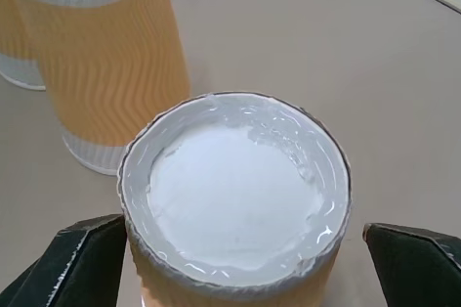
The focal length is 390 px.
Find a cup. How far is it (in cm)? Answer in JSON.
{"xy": [103, 32], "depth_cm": 14.1}
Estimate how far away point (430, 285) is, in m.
0.075
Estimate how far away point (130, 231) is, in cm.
8.8
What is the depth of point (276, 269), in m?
0.081
